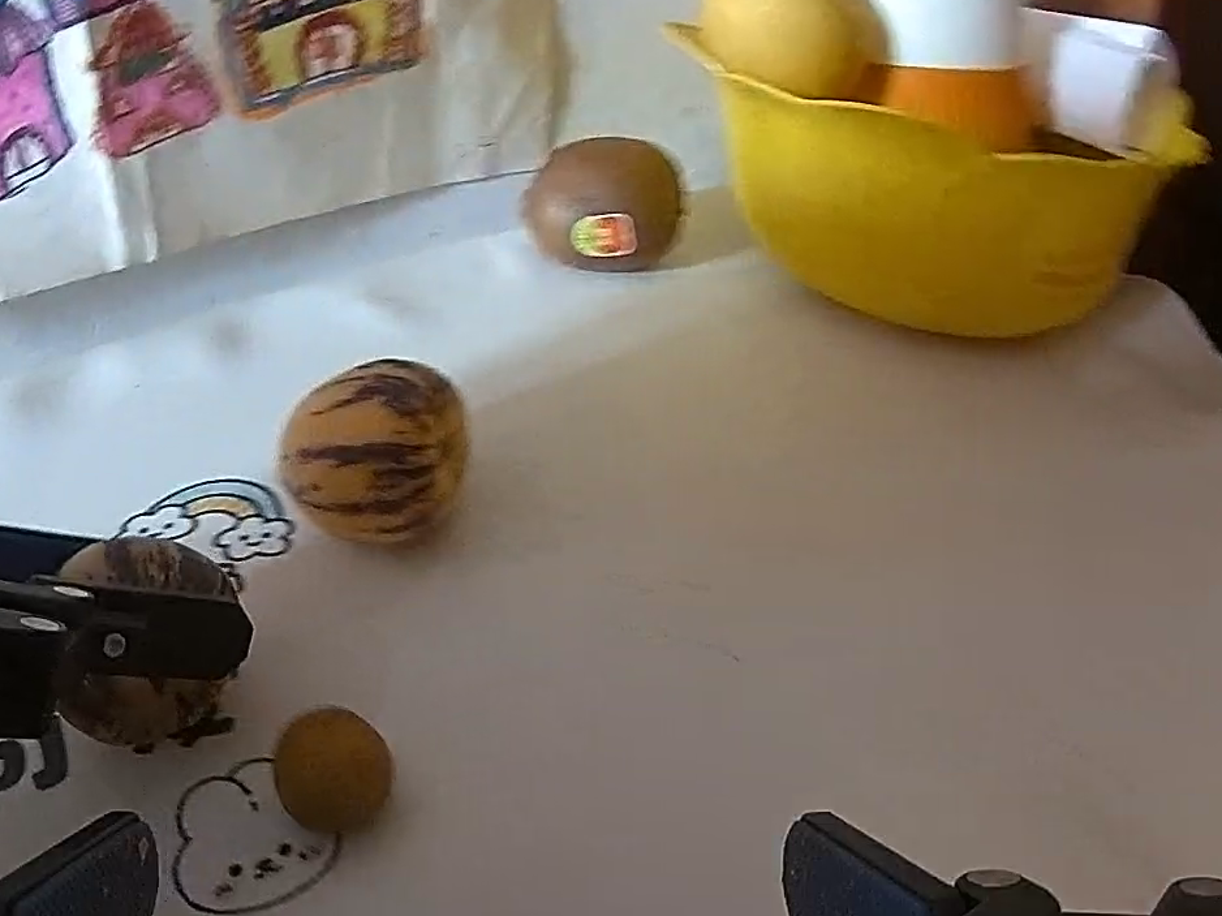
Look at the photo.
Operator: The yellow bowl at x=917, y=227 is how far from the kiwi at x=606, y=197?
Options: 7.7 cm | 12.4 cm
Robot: 12.4 cm
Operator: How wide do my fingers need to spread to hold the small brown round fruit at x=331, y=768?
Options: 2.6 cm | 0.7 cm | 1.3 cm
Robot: 2.6 cm
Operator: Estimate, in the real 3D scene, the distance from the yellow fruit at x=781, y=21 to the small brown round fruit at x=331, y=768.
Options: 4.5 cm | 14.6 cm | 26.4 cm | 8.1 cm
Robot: 26.4 cm
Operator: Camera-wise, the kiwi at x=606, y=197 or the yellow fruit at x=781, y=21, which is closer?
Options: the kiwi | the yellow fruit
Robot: the yellow fruit
